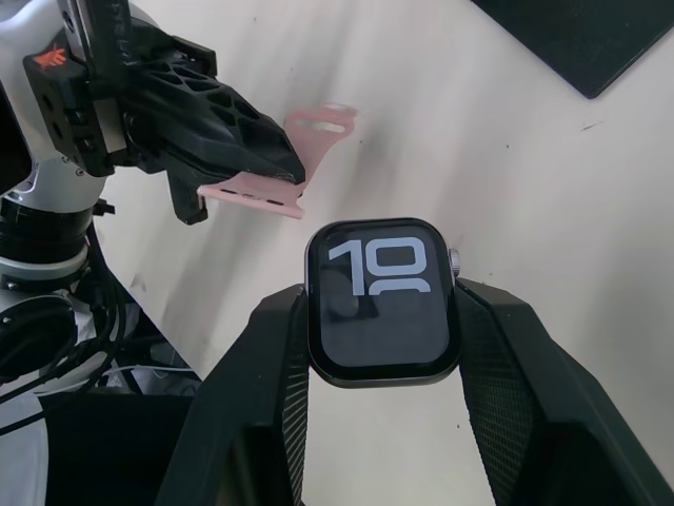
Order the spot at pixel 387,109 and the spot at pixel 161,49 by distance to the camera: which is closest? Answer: spot at pixel 161,49
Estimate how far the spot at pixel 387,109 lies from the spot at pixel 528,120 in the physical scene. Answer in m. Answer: 0.078
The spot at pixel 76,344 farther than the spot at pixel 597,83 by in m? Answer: 0.175
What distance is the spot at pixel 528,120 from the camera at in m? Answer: 0.170
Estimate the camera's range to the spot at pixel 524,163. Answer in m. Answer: 0.168
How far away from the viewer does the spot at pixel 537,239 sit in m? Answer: 0.158
